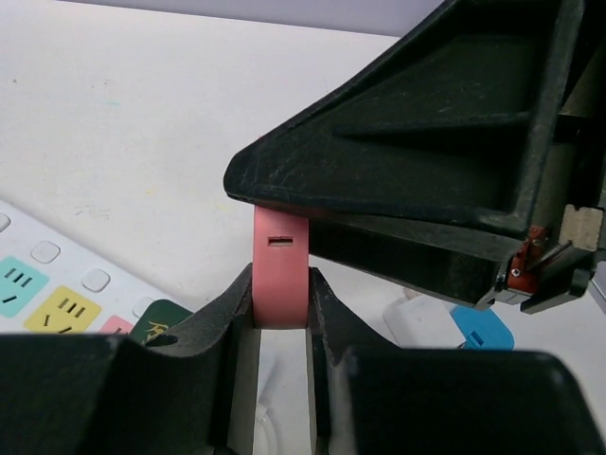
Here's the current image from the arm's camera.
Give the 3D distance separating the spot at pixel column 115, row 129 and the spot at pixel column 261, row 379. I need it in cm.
Around 39.6 cm.
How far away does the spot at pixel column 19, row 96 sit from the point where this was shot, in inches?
Looks like 14.1 in.
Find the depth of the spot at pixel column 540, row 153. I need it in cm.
I'd say 6.7 cm.
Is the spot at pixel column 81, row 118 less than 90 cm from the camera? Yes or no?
yes
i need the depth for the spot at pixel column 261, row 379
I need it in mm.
The camera is 46 mm from the spot at pixel column 261, row 379.
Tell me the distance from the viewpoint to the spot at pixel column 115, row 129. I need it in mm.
That's 375 mm.
